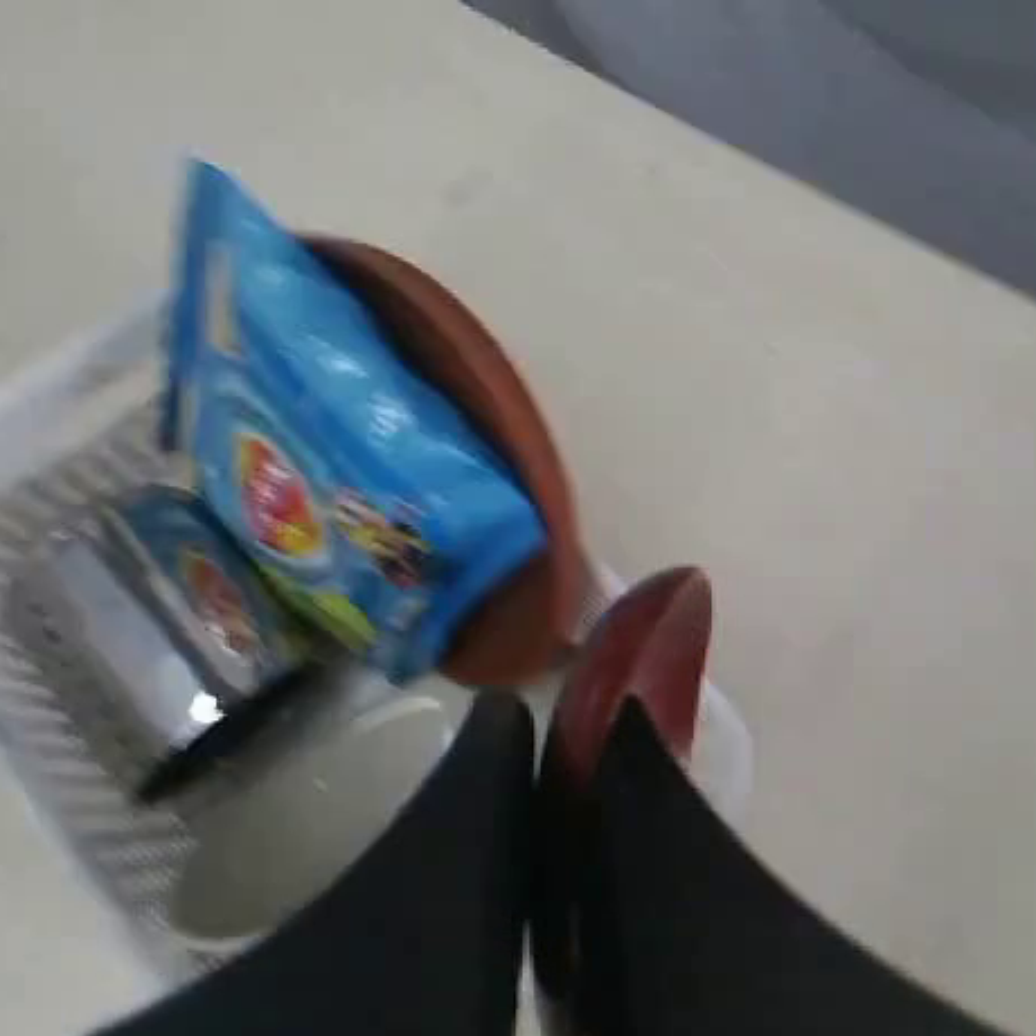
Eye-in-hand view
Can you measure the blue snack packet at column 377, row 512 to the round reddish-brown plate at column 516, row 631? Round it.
6 centimetres
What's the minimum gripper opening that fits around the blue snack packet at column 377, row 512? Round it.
12 centimetres
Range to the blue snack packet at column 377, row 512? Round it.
27 centimetres
